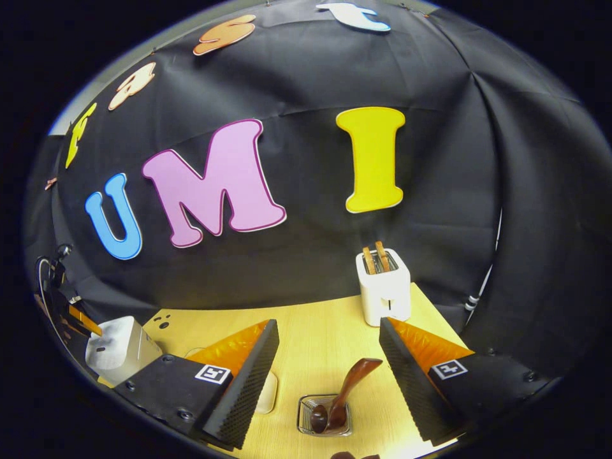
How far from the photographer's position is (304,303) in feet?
2.16

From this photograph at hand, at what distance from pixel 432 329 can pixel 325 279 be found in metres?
0.36

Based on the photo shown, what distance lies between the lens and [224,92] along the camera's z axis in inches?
14.86

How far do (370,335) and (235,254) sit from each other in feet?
1.47

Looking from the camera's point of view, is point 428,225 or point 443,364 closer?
point 443,364

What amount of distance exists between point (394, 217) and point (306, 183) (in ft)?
0.91

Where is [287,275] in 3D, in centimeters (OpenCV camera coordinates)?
(-5.6, 15.8, 60.2)

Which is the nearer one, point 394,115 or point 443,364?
point 443,364

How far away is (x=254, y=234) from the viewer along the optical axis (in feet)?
1.75

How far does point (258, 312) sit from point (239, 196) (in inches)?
17.86

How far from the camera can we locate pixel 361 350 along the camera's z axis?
0.40 meters

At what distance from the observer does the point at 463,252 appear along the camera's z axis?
501 millimetres

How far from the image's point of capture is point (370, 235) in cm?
56.7

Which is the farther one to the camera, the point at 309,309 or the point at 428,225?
the point at 309,309

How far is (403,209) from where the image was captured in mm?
539

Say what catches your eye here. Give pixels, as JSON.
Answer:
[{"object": "cooker", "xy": [118, 347]}]

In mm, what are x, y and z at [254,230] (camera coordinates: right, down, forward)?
(-135, 2, 525)

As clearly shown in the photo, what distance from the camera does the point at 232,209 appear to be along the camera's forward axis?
492mm
